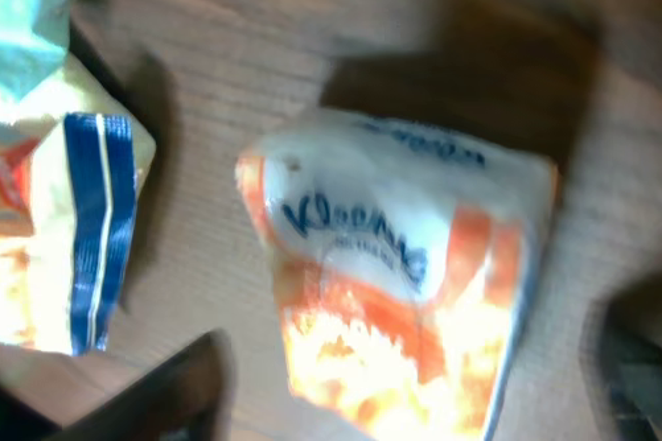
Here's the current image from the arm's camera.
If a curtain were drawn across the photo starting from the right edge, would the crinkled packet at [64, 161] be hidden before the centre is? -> no
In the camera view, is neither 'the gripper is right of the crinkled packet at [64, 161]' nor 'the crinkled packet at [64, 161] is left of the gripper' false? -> yes
